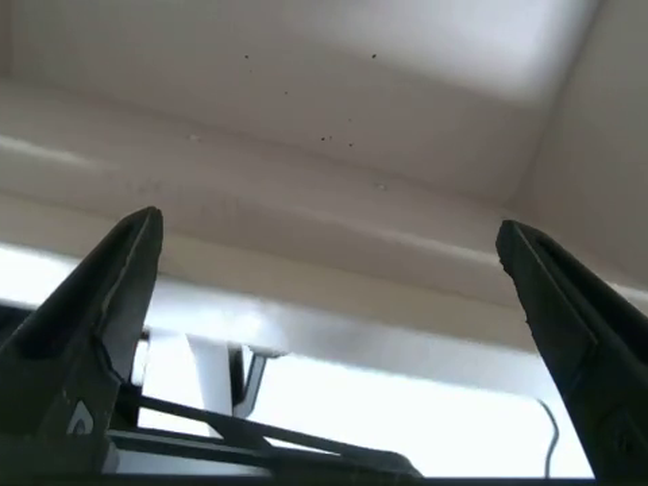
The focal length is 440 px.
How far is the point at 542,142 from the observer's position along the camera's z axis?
0.27 meters

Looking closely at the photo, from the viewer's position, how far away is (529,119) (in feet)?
0.86

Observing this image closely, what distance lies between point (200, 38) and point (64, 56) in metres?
0.07

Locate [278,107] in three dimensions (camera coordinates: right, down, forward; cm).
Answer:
(-2.6, -7.6, 24.7)

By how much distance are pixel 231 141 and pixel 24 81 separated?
115mm

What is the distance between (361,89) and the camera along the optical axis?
9.75 inches

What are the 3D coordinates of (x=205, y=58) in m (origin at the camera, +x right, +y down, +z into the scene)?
(-0.064, -0.099, 0.233)

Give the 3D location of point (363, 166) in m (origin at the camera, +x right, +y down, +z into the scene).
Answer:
(0.023, -0.045, 0.263)

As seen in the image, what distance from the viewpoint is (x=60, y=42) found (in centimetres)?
22.2

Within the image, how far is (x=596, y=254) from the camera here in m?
0.21

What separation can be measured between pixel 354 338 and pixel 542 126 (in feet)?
0.65

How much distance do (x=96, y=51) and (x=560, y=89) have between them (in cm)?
25.6

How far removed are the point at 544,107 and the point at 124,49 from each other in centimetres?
23.6

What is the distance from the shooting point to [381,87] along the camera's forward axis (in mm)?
248

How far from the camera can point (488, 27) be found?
0.24 meters

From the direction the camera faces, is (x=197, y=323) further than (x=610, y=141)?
No

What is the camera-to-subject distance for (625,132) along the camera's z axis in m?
0.21

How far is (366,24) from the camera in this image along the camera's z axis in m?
0.23

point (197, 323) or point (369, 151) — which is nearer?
point (197, 323)

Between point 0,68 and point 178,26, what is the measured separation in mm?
94

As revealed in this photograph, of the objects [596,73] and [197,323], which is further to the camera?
[596,73]
